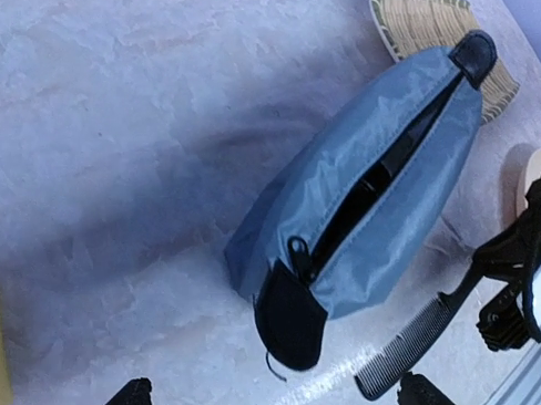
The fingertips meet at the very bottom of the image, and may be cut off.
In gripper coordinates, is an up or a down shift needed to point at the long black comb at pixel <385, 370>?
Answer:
down
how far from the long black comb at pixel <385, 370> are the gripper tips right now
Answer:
0.194 metres
